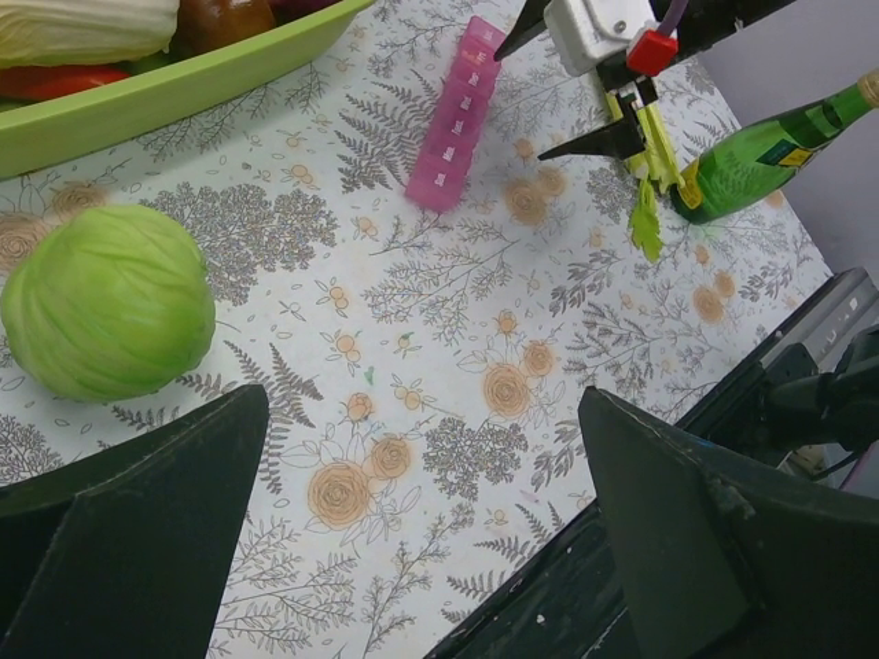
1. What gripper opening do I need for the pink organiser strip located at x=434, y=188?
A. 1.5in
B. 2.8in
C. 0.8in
A
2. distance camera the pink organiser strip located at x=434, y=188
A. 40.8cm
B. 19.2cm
A
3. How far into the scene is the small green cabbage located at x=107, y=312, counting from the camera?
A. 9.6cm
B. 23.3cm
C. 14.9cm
B
